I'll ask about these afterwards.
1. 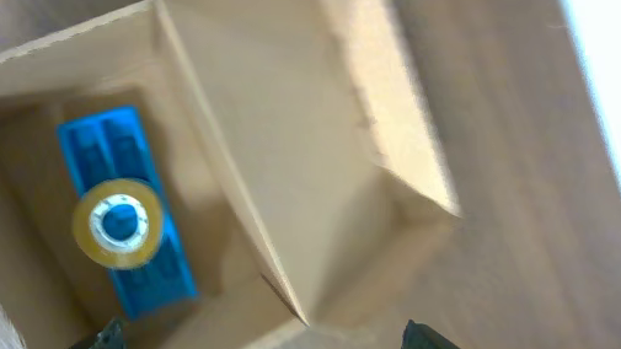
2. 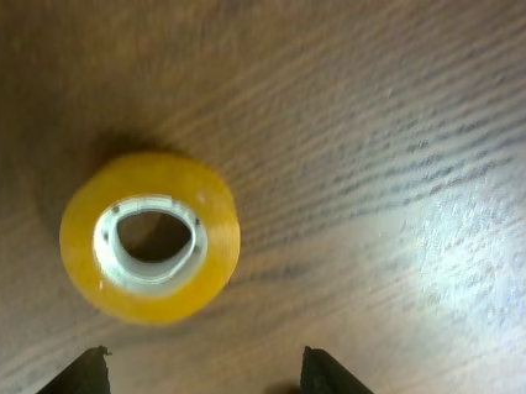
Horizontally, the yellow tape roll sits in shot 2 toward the left.
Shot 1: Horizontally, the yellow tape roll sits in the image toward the left.
